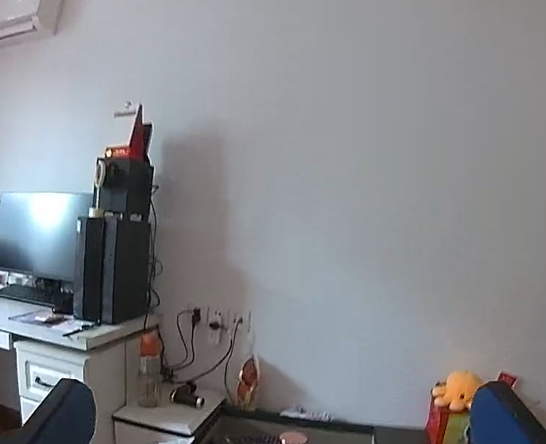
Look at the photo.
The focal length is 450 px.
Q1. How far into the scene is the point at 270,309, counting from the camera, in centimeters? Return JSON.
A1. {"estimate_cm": 165.9}

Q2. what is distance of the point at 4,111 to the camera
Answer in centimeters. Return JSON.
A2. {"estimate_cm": 200.6}

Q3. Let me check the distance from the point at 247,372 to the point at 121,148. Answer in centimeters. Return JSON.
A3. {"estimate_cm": 92.6}

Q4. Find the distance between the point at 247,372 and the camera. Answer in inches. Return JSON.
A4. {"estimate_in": 61.1}

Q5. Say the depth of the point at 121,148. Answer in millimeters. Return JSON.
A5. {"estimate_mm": 1547}

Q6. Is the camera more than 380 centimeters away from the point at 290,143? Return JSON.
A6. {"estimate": false}

